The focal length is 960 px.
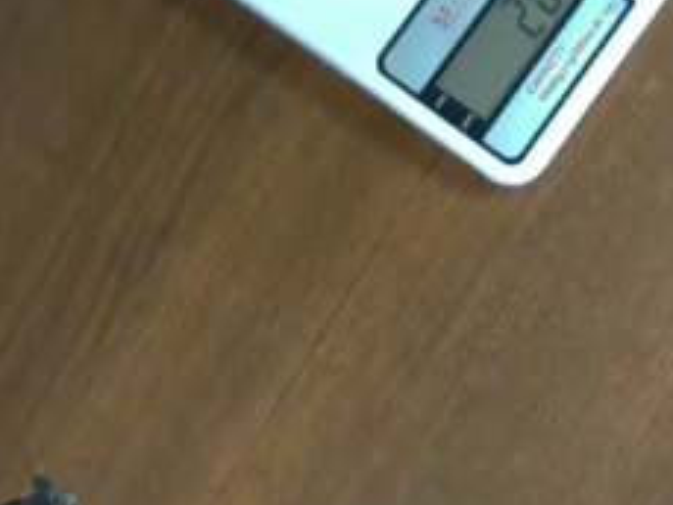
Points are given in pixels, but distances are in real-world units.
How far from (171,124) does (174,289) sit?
0.182 ft

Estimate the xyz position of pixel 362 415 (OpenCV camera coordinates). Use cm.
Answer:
(1.0, 5.3, 31.8)

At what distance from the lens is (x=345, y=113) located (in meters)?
0.327

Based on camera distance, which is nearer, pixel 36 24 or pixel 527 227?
pixel 527 227

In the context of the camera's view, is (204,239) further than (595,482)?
Yes

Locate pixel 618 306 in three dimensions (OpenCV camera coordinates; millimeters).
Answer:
(92, 18, 303)

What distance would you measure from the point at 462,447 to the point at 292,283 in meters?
0.078

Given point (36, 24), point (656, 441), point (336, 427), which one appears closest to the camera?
point (656, 441)

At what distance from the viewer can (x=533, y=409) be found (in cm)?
30.7

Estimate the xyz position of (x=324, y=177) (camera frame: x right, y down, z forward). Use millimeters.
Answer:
(-2, -25, 327)

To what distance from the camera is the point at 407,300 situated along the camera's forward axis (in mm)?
318

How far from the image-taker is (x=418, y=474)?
31.3 centimetres

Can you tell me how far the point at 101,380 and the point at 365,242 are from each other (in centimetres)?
9.8

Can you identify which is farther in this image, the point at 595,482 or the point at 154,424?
the point at 154,424

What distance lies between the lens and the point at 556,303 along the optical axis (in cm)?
30.8

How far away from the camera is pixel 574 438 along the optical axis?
0.304m

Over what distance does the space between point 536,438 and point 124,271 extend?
5.78 inches

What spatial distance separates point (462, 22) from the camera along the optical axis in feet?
0.986

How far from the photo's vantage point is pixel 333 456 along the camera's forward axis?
319 mm

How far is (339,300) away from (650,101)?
123mm

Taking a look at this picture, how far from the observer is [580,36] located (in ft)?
0.973

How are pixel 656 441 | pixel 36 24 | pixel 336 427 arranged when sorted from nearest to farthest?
pixel 656 441, pixel 336 427, pixel 36 24

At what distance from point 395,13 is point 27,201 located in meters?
0.140
